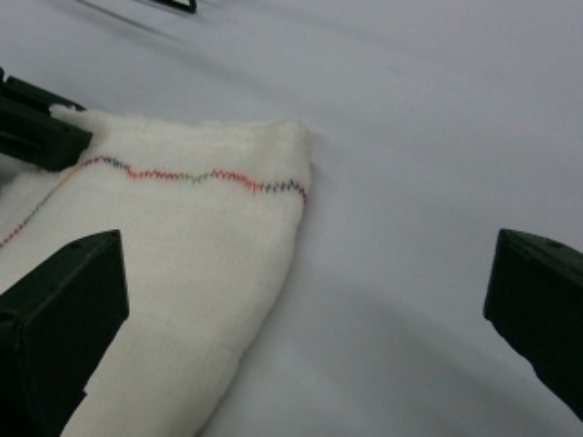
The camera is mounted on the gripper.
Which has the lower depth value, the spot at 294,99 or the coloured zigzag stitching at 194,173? the coloured zigzag stitching at 194,173
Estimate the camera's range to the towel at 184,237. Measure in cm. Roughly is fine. 14 centimetres
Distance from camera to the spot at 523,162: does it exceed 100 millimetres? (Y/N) Y
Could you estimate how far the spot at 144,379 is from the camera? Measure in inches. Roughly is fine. 5 inches
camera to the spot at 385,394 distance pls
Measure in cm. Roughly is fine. 12 centimetres
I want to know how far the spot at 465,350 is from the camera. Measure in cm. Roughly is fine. 13 centimetres
